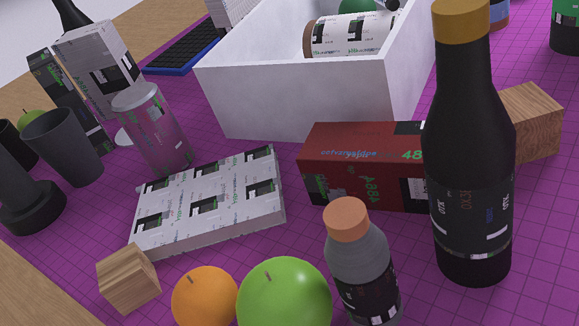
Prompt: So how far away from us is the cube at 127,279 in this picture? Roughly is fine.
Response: 42 centimeters

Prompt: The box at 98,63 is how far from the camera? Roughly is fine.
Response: 74 centimeters

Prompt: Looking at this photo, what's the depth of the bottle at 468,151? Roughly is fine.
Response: 27 centimeters

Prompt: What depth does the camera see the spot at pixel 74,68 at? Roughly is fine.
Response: 74 centimeters

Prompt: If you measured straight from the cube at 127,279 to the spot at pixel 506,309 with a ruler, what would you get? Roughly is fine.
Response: 34 centimeters

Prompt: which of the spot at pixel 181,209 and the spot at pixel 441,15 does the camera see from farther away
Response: the spot at pixel 181,209

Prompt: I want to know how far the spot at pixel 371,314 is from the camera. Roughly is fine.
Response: 33 centimeters

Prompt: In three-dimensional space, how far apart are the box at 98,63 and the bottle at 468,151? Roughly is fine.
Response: 66 centimeters

